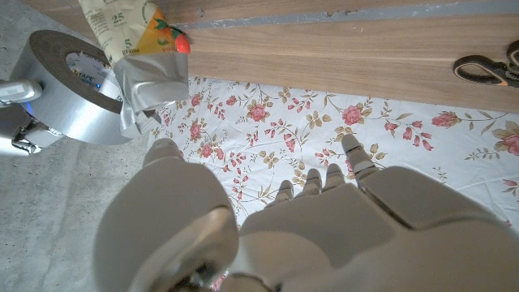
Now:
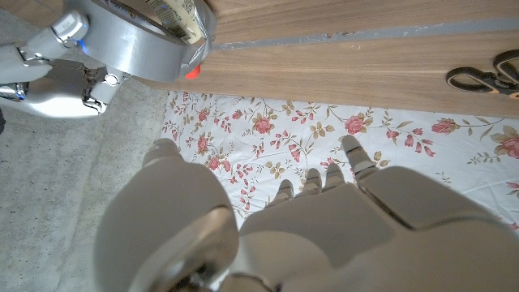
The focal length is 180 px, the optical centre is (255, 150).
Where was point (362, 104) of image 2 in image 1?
[362, 93]
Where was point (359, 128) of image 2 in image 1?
[357, 119]
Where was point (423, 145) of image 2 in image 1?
[422, 139]
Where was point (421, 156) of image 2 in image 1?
[419, 149]
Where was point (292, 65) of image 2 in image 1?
[289, 48]
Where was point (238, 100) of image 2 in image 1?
[232, 86]
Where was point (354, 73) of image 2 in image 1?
[355, 59]
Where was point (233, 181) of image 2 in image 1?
[225, 169]
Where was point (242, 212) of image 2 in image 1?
[235, 201]
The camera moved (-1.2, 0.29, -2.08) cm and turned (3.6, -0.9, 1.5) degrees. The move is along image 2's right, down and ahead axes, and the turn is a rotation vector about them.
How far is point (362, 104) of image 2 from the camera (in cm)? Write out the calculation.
In image 1: (362, 93)
Lens distortion: small
With the camera's turn undone = (362, 93) rotated by (-3.6, 0.9, -1.5) degrees = (362, 102)
Parallax in y = 102 - 104 = -2 px, too small to triangulate
Depth ≈ 49.2 cm
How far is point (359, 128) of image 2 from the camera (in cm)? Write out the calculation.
In image 1: (357, 119)
Lens distortion: small
With the camera's turn undone = (357, 119) rotated by (-3.6, 0.9, -1.5) degrees = (359, 128)
Parallax in x = 359 - 359 = 0 px, too small to triangulate
Depth ≈ 49.9 cm
